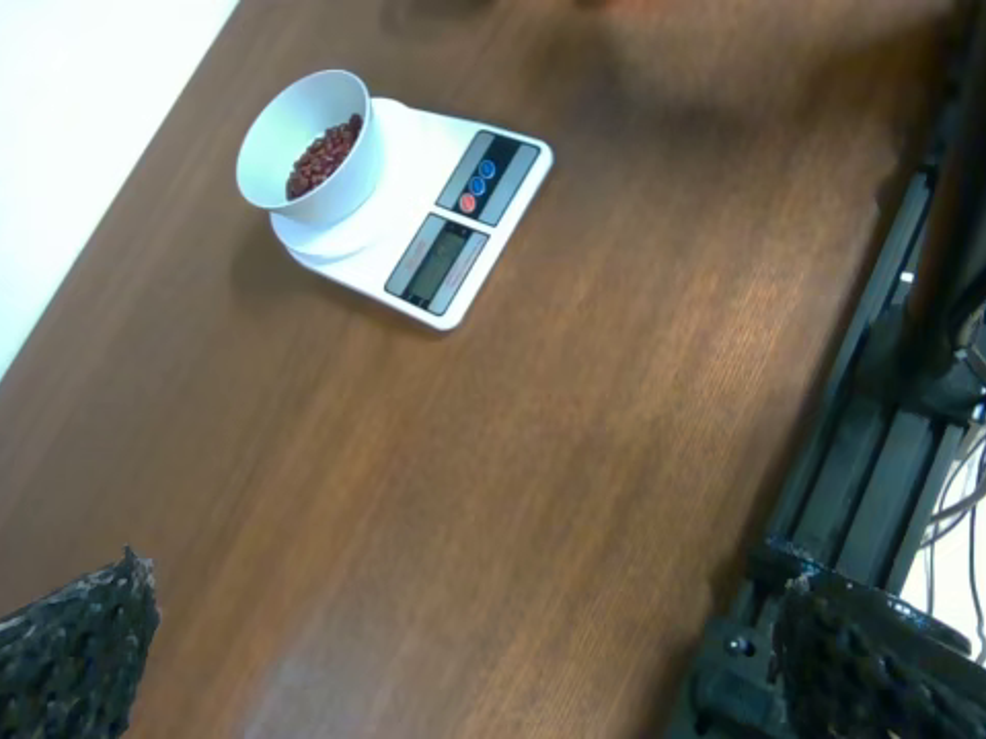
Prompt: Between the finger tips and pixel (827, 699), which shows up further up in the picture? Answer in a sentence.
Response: The finger tips are further up in the picture.

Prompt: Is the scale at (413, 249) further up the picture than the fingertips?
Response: Yes.

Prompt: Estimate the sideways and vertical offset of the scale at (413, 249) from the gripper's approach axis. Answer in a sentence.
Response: Go 45 millimeters to the left and 61 millimeters down.

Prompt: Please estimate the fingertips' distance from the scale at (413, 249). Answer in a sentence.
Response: I estimate 407 millimeters.

